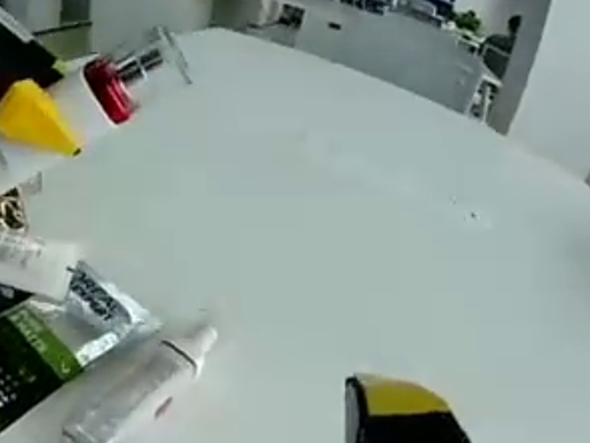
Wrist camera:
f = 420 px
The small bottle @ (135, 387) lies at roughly 0.20m from the camera.
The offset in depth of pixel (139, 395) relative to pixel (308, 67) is -0.76m.
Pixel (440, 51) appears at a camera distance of 1.20m.
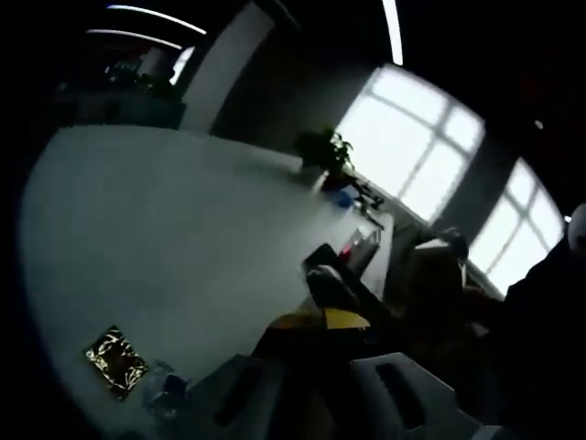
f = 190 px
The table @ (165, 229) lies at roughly 0.27m from the camera.
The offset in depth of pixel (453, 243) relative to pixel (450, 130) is -1.56m.
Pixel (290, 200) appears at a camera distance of 0.71m.
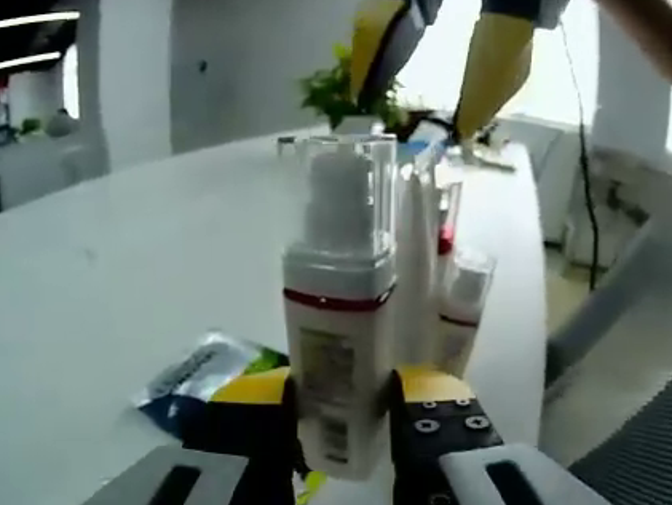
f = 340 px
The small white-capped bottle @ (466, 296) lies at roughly 0.19m from the camera.
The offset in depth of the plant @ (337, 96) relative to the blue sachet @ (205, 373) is 0.74m.
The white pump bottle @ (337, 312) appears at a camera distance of 0.08m.
